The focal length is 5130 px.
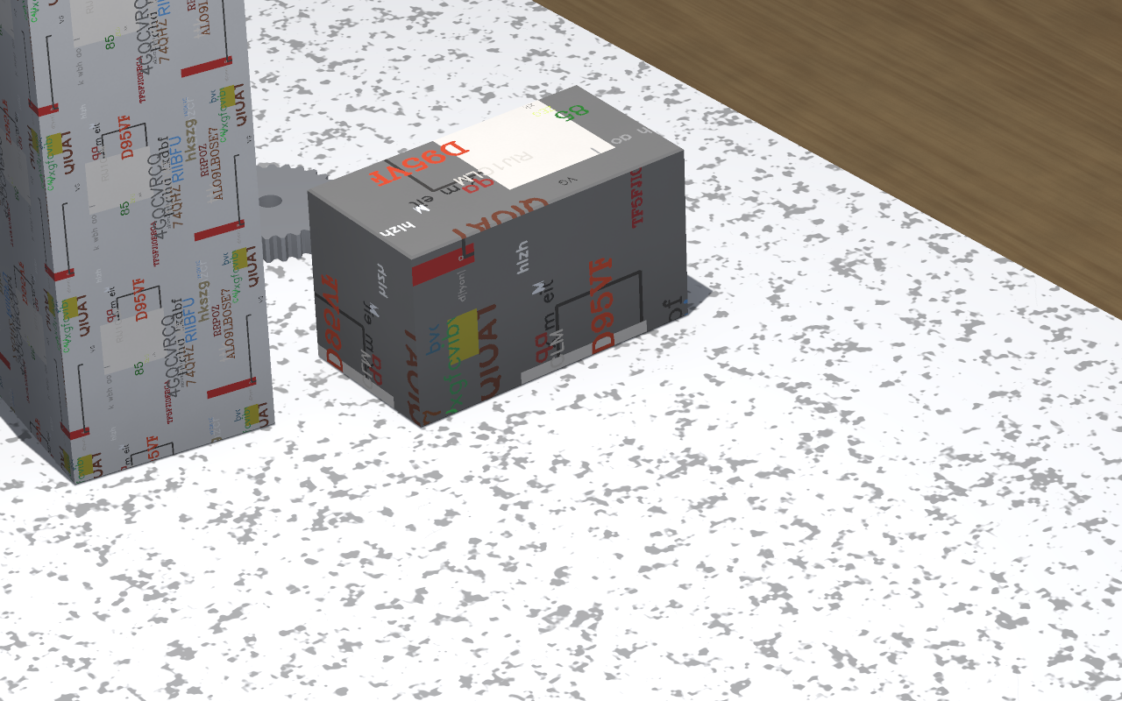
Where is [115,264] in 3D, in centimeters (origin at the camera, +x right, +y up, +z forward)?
(-14.7, 2.9, 169.6)

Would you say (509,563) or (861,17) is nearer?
(509,563)

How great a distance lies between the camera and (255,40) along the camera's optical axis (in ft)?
6.558

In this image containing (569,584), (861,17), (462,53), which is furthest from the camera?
(861,17)

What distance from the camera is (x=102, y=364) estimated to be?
5.617 feet

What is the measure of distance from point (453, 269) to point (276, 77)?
26.4cm

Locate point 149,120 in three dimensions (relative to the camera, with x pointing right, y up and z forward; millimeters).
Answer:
(-135, 75, 1676)

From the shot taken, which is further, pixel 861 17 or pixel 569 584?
pixel 861 17

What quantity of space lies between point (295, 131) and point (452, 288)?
0.718ft

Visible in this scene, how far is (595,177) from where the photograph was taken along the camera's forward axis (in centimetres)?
176.0

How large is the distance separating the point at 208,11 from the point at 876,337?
0.279m

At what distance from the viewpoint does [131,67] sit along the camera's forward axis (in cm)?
166.3

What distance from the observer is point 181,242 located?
67.10 inches

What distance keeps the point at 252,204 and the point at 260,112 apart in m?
0.241

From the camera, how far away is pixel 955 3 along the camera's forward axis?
12.004 ft

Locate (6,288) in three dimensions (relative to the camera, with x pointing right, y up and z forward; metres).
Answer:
(-0.188, 0.021, 1.737)

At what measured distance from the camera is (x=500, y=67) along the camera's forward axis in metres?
1.973

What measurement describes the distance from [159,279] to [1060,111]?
1877 mm

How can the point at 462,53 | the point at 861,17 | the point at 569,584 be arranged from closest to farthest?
1. the point at 569,584
2. the point at 462,53
3. the point at 861,17

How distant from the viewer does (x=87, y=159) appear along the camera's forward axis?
5.484ft

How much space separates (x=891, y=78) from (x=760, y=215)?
5.607 feet

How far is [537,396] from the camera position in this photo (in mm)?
1768
